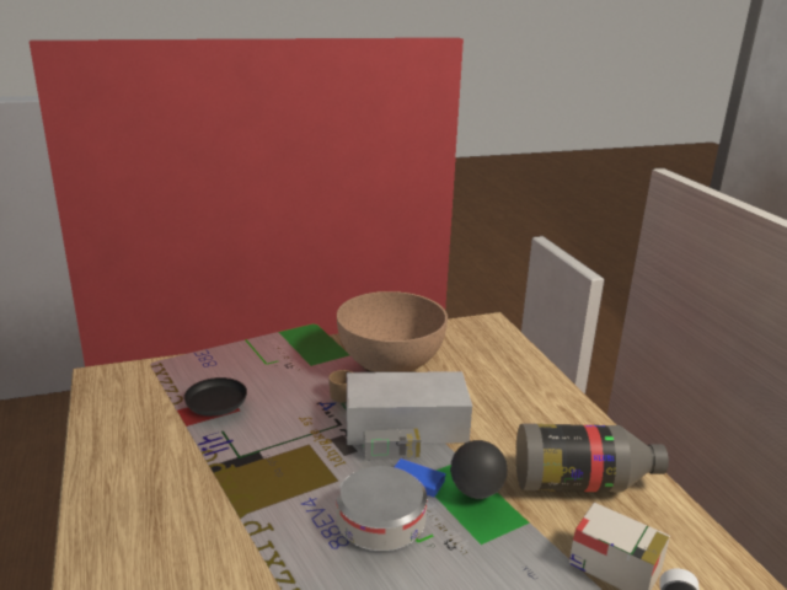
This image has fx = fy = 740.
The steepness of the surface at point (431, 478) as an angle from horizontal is 1 degree.
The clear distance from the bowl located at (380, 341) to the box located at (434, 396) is 3.2 centimetres.
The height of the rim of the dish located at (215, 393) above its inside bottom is 0.9 centimetres.
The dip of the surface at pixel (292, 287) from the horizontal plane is 90 degrees.
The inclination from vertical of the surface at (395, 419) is 0 degrees.
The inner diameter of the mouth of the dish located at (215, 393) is 7.0 centimetres.
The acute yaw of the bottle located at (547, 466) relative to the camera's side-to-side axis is 0 degrees.
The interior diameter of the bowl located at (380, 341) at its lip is 13.5 centimetres.
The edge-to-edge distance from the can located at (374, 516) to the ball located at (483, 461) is 3.6 centimetres.
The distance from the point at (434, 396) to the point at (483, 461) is 12.1 centimetres.
